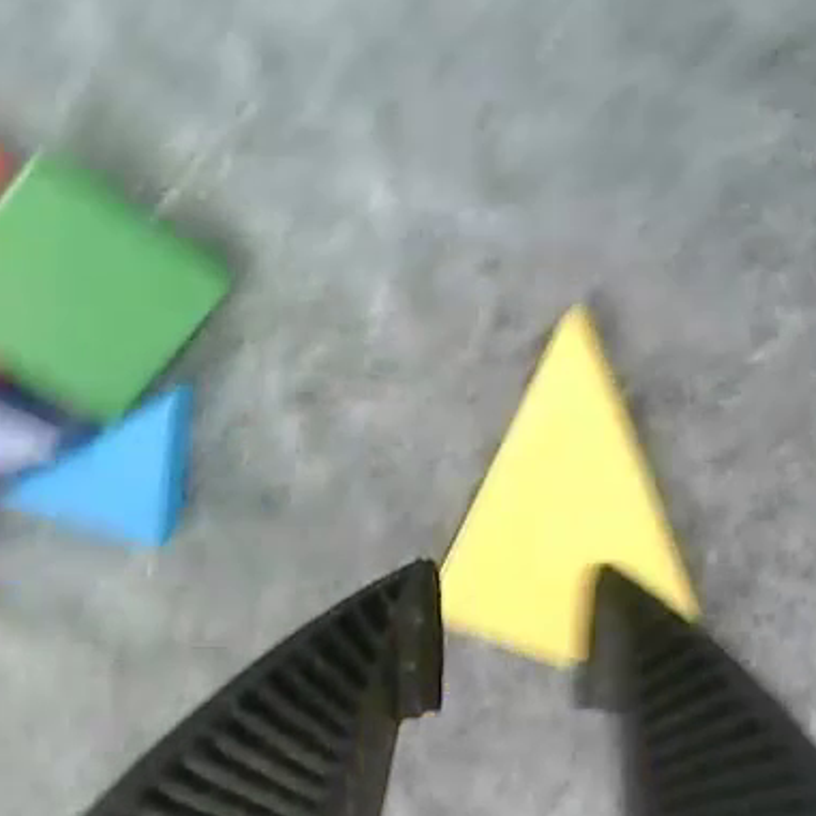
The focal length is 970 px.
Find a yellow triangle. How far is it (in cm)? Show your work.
Position in the image: (564, 495)
Opposite edges: (459, 529), (643, 459)
Size in pixels = √((643 - 459)² + (529 - 459)²) = 197 px
True size ≈ 3.9 cm
Distance = focal length · true size / size in pixels = 970 · 3.9 / 197 = 19.2 cm
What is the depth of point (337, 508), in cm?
19.4
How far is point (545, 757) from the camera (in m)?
0.218
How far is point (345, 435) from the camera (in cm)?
18.7
